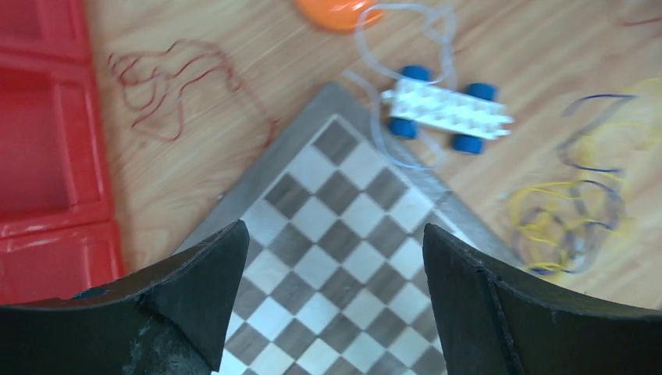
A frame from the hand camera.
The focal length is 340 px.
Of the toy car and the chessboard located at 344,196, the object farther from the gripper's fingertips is the toy car.
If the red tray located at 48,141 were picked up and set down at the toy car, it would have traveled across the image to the right.
